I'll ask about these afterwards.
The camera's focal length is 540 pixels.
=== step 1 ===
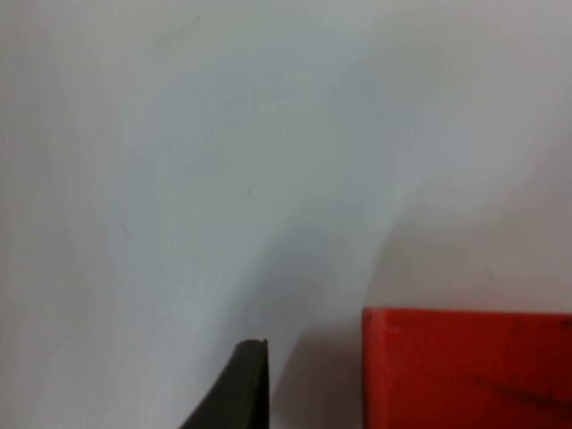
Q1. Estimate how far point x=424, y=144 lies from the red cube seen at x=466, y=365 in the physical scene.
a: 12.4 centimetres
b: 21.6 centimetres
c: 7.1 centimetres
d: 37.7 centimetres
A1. c

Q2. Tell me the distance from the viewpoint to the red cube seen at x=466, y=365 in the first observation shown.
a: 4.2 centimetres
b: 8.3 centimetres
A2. b

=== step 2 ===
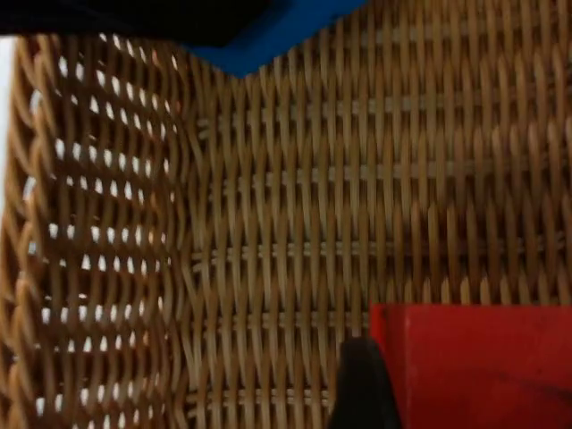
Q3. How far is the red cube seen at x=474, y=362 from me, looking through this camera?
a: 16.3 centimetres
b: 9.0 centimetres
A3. b

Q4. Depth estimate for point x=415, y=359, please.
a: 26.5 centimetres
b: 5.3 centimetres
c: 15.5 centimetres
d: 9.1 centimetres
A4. d

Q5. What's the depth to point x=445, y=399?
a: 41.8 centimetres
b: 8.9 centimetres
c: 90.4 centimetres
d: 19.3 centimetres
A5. b

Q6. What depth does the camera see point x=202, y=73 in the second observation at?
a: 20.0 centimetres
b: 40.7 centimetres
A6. a

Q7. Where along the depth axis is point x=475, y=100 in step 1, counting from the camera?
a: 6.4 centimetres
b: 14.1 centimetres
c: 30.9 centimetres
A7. b

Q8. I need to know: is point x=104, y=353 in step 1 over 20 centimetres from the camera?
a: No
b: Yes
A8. a

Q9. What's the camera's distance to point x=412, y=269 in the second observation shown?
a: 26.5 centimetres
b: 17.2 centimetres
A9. b

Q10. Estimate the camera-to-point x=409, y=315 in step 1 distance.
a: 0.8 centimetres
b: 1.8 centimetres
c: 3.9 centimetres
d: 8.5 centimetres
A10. d

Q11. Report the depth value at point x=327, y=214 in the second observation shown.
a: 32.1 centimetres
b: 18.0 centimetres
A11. b

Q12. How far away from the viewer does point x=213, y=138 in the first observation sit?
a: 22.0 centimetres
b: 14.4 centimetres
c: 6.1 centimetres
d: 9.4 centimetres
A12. b

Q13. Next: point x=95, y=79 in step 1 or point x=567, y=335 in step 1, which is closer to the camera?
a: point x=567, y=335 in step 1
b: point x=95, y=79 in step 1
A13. a

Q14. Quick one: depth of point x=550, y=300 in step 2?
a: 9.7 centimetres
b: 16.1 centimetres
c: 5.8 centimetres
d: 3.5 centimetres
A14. b

